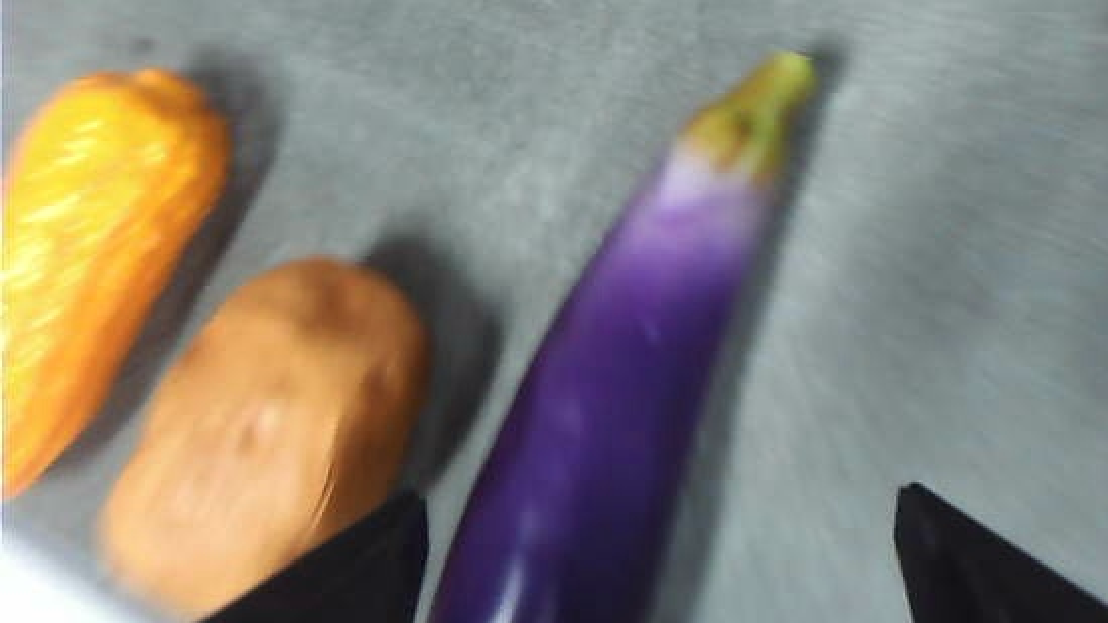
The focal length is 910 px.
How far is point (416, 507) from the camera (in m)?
0.118
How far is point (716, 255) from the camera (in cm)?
21.6
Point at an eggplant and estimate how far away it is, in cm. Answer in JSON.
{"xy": [585, 464], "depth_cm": 19.6}
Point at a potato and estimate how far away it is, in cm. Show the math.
Position in the image: (260, 426)
Edges: (145, 602), (394, 285)
Span in the image = √((394 − 145)² + (602 − 285)²) = 403 px
Physical span ≈ 9.5 cm
Depth = focal length × physical span / span in the image = 910 × 9.5 / 403 = 21.5 cm
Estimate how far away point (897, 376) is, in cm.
22.4
